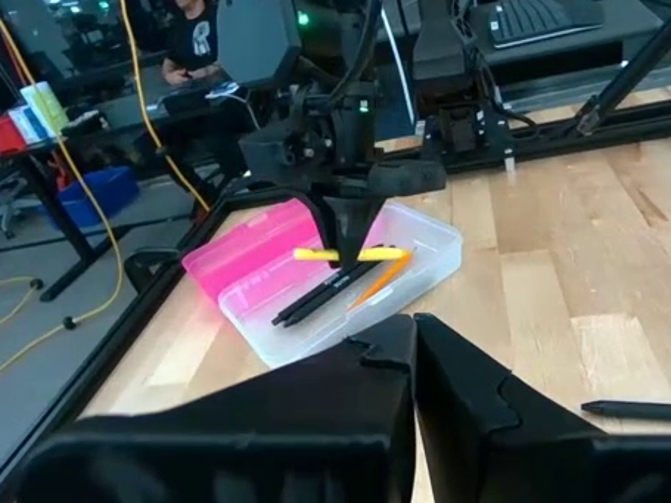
<question>Work out whether the spot at (589,155) or the spot at (65,111) is the more distant one. Answer in a sentence.</question>
<answer>The spot at (65,111) is farther.</answer>
<question>Give me the depth of the spot at (86,263). (in feet) Round it. Answer in a sentence.</question>
<answer>I'd estimate 9ft.</answer>
<question>Please estimate how far the spot at (18,16) lies from the spot at (65,111). (in feet) Round it. Tell me briefly.</question>
<answer>Best guess: 6ft.</answer>
<question>Estimate the camera's range to the spot at (58,65). (in feet) Round it. Tell me briefly.</question>
<answer>Somewhere near 11ft.</answer>
<question>Is the spot at (18,16) more than 28ft from where the picture was taken?</question>
<answer>no</answer>
<question>What's the as-the-crow-flies distance from the spot at (369,345) to the spot at (589,155)? (in feet) Round it. Tell me briefly.</question>
<answer>Somewhere around 2ft.</answer>
